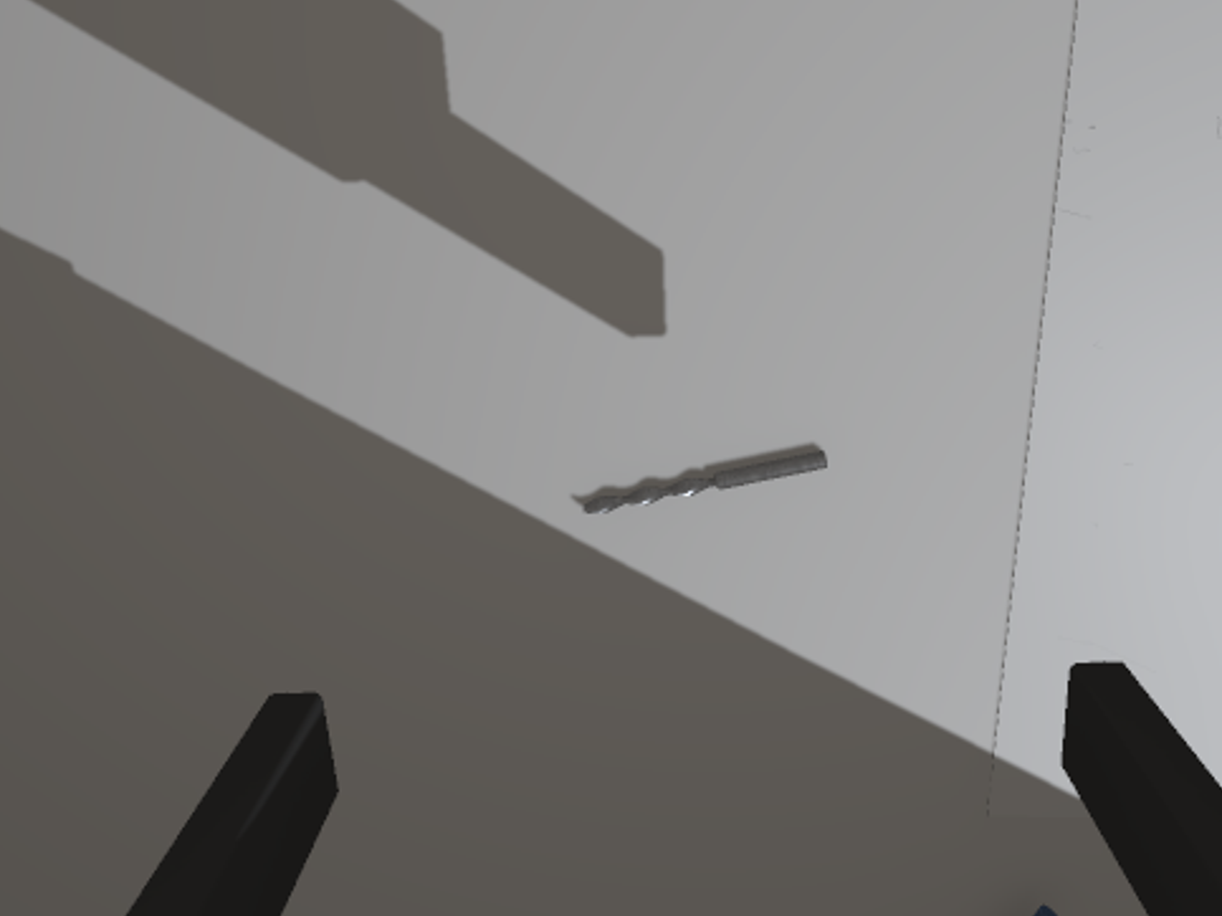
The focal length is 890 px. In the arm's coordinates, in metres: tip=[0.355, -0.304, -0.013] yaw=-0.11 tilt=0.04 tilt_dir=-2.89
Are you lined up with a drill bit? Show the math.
Drill bit: at (717, 482)
Where the gripper would land: (696, 470)
Gap right in the picture ≈ 0.004 m
Gap up in the picture ≈ -0.001 m
Picture right, in the arm's axes = (cos(yaw), sin(yaw)) = (cos(-0.11), sin(-0.11)) = (0.994, -0.110)
Picture up, in the arm's axes = (-sin(yaw), cos(yaw)) = (0.110, 0.994)
Move = gap right * picture right + gap up * picture up = 0.004 * (0.994, -0.110) + (-0.001) * (0.110, 0.994) = (0.004, -0.001) m
Goal = tip + move = (0.355, -0.304) + (0.004, -0.001) = (0.359, -0.305) m
Distance to move = sqrt(0.004^2 + (-0.001)^2) = 0.004 m
Lined up (within 0.02 m)? 0.004 < 0.02, so yes
